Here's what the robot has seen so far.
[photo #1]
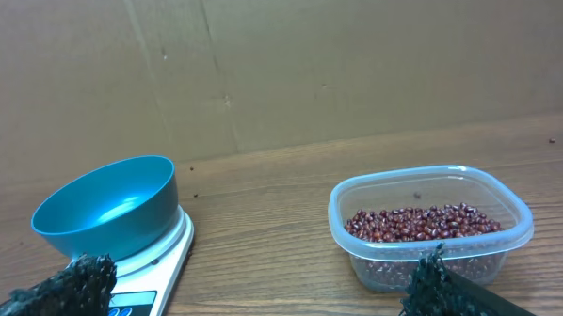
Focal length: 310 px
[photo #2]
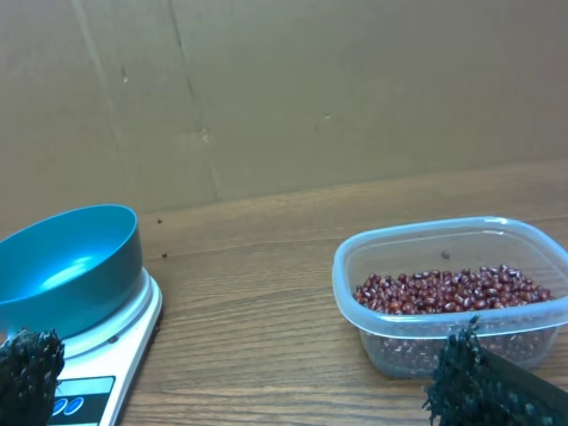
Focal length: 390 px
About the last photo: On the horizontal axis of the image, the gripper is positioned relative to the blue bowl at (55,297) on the right.
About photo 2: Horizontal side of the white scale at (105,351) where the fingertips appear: right
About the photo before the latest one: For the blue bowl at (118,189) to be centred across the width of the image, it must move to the right.
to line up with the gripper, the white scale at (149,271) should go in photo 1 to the right.
